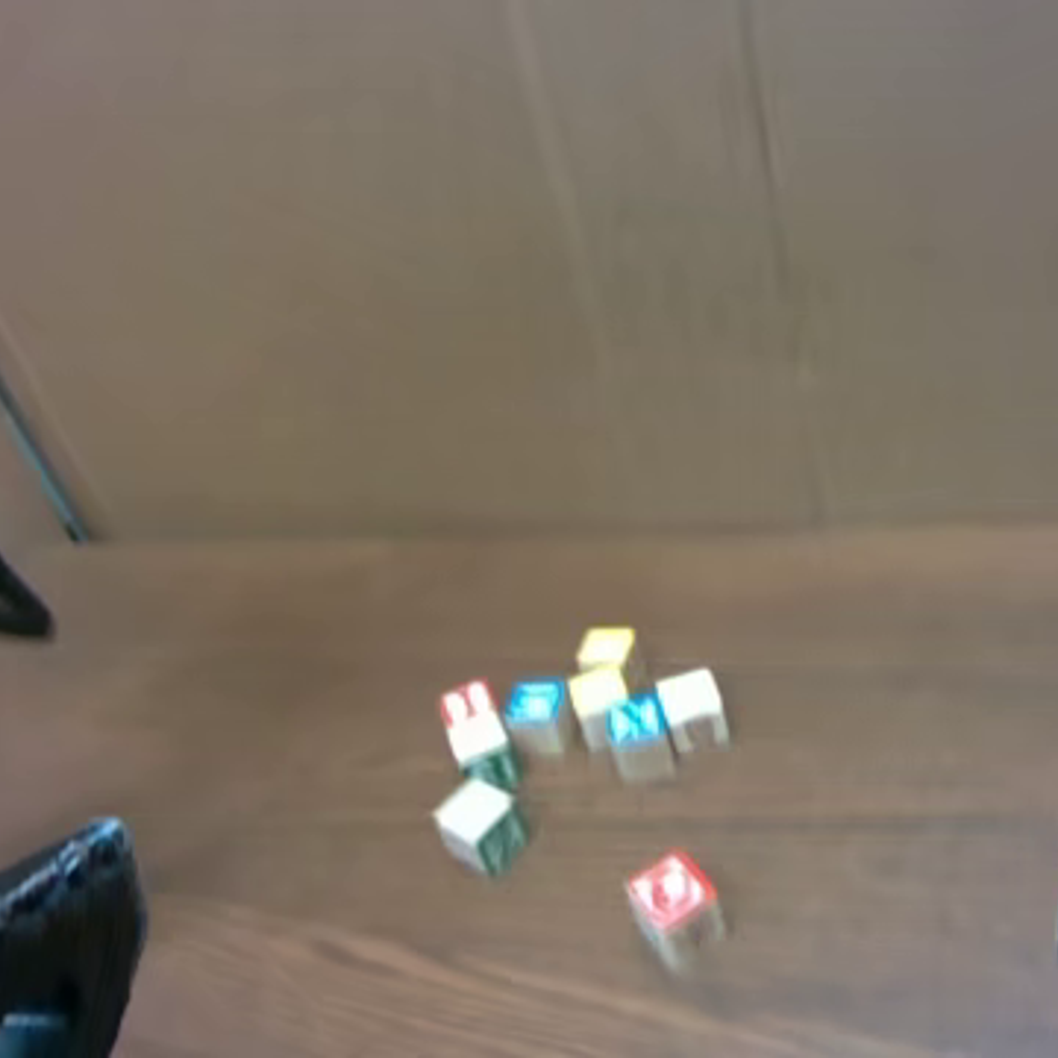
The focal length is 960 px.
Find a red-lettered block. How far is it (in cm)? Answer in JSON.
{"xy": [668, 891], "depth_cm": 41.5}
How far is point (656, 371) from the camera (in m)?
0.676
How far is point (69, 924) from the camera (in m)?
0.082
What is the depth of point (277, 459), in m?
0.869
